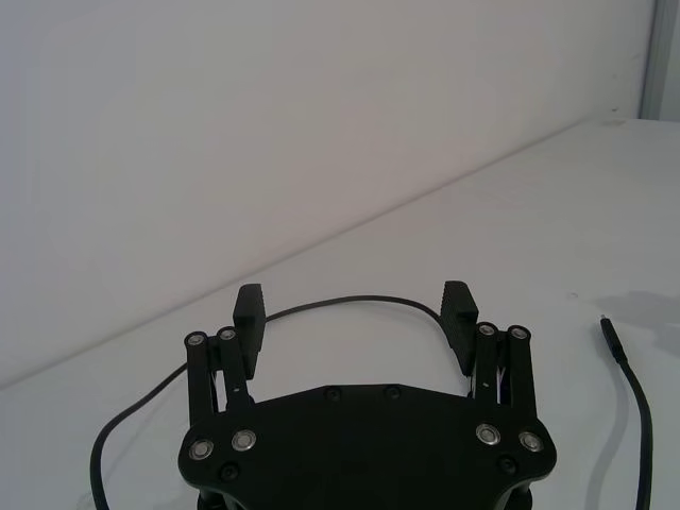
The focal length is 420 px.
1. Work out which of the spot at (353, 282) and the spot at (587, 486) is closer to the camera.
That would be the spot at (587, 486).
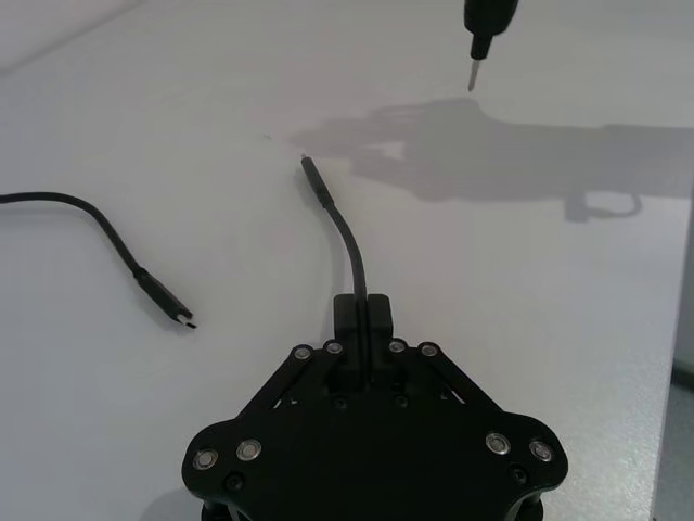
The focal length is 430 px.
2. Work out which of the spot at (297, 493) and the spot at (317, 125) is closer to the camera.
That would be the spot at (297, 493).
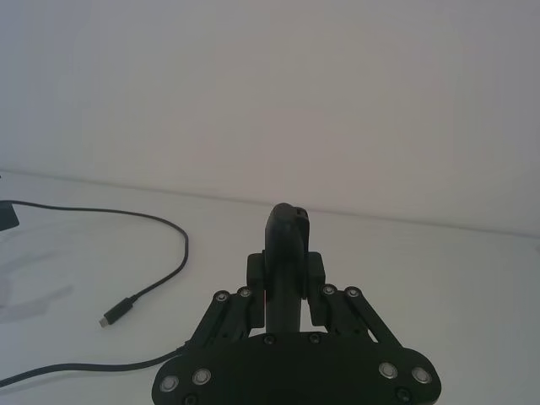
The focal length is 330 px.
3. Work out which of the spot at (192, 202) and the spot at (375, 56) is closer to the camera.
That would be the spot at (375, 56).
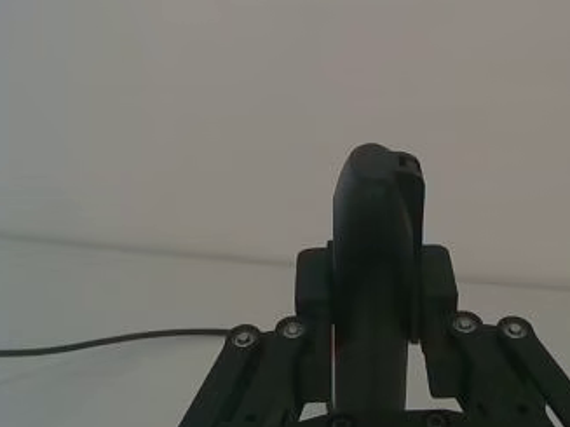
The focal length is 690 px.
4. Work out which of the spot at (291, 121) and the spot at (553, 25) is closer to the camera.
That would be the spot at (553, 25).
